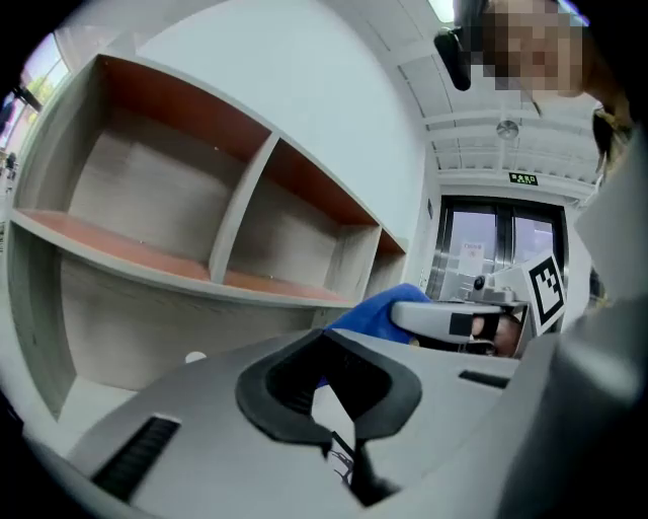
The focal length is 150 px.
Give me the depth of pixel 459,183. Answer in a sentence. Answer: Pixel 459,183 lies at roughly 60.6 inches from the camera.
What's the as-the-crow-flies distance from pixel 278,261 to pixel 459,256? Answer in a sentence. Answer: The segment joining pixel 278,261 and pixel 459,256 has a length of 95.2 inches.
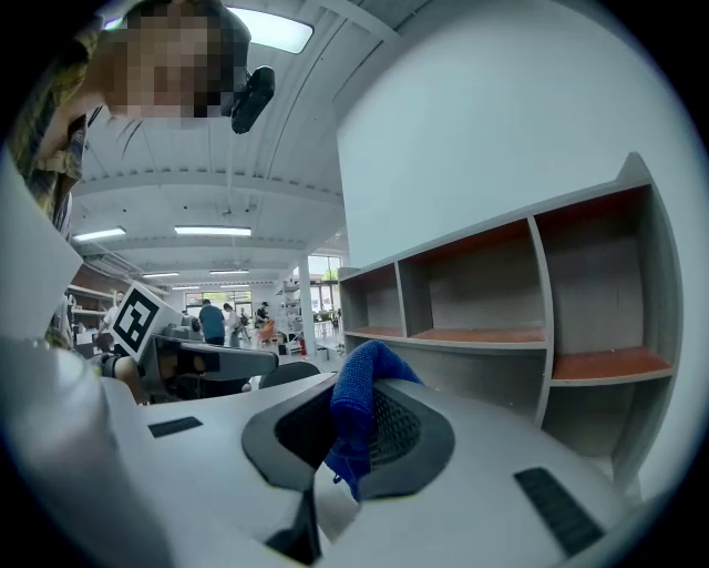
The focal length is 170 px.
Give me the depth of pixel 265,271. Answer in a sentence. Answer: Pixel 265,271 lies at roughly 162.9 inches from the camera.
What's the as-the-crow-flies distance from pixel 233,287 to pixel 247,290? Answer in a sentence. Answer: The segment joining pixel 233,287 and pixel 247,290 has a length of 15.6 inches.
